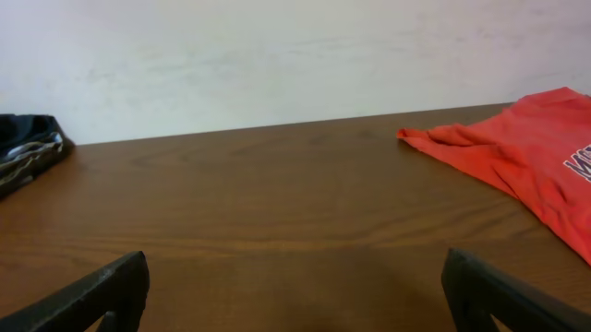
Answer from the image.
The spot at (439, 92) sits 56 cm from the camera.
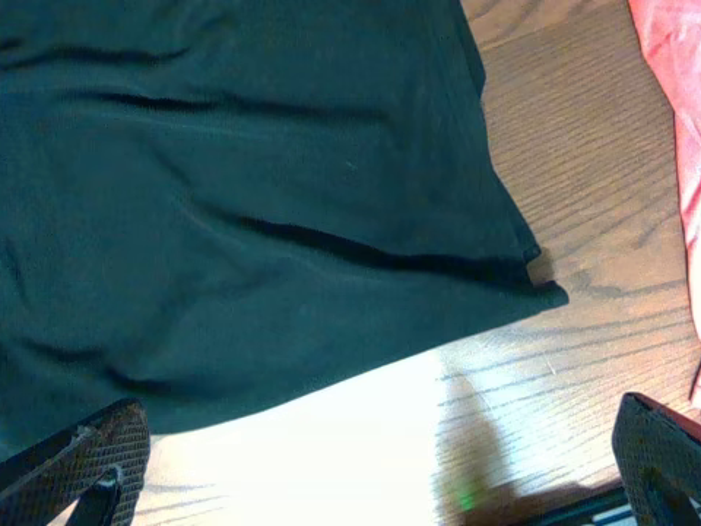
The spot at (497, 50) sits 33 cm from the camera.
